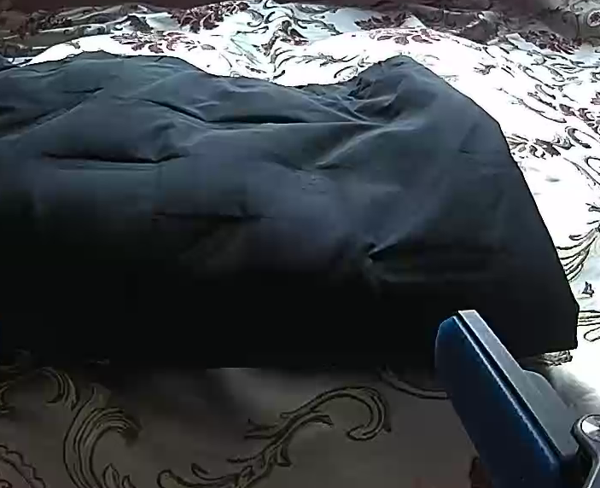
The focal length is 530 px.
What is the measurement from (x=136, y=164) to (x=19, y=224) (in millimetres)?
72

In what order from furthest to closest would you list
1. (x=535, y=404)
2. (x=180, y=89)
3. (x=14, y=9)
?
1. (x=14, y=9)
2. (x=180, y=89)
3. (x=535, y=404)

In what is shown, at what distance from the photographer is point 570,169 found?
1.347ft

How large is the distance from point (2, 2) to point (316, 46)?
3.828ft

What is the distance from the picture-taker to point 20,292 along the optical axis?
250 mm

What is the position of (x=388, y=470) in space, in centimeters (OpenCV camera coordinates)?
(4.6, 11.1, 23.8)

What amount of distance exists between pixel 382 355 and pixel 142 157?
0.164 meters

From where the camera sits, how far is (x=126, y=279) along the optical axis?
24.3cm

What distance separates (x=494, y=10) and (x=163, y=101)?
1.147 meters

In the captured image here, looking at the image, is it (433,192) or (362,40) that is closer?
(433,192)

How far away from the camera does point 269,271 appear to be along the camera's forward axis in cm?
23.8

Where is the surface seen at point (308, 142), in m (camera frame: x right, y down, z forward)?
(0.005, -0.059, 0.301)

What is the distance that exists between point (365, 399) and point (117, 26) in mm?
1093

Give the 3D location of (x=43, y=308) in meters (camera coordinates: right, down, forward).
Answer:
(-0.132, 0.037, 0.251)

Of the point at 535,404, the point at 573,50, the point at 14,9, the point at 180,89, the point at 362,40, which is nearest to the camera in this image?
the point at 535,404

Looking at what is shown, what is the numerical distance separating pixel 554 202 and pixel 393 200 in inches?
6.94

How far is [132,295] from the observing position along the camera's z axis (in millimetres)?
245

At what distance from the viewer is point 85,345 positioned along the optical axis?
0.846 feet

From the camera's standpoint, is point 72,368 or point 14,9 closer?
point 72,368

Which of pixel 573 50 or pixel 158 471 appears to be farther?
pixel 573 50

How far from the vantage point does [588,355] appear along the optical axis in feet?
0.845

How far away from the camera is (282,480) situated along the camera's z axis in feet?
0.801

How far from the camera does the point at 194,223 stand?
0.807ft
